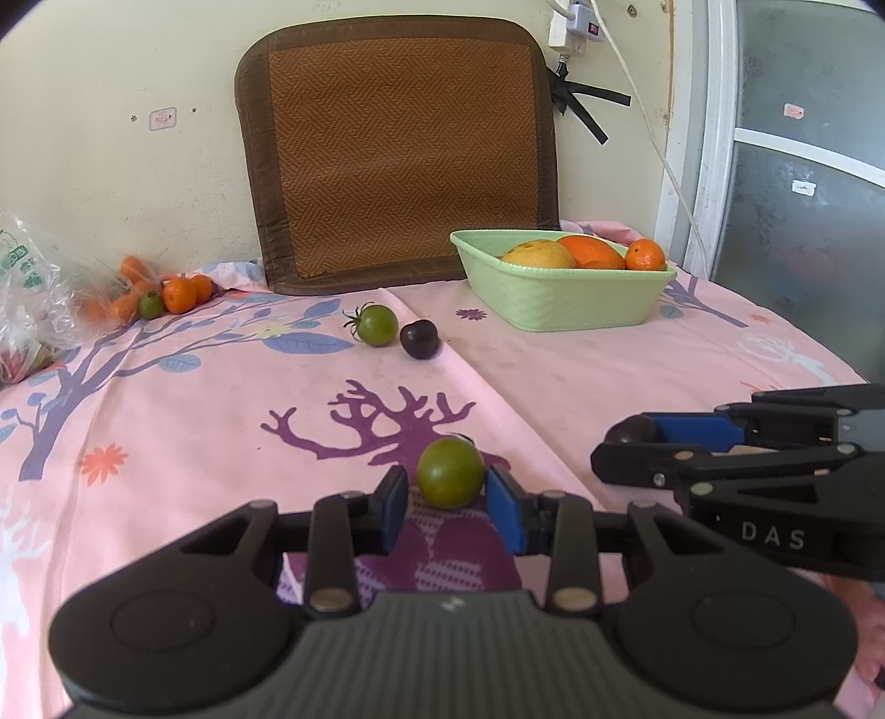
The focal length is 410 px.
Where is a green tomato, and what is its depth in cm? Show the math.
Pixel: (449, 480)
Edges: (434, 440), (466, 505)
Apparent span = sqrt((466 - 434)^2 + (505 - 440)^2) = 72 px
Real span: about 2.8 cm
Depth = focal length * real span / apparent span = 410 * 2.8 / 72 = 15.9 cm
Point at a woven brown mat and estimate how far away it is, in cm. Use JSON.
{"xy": [399, 161], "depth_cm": 43.1}
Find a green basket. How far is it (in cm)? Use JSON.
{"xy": [559, 298], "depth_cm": 29.1}
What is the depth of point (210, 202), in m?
0.383
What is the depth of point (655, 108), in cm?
52.4
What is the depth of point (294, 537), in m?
0.093
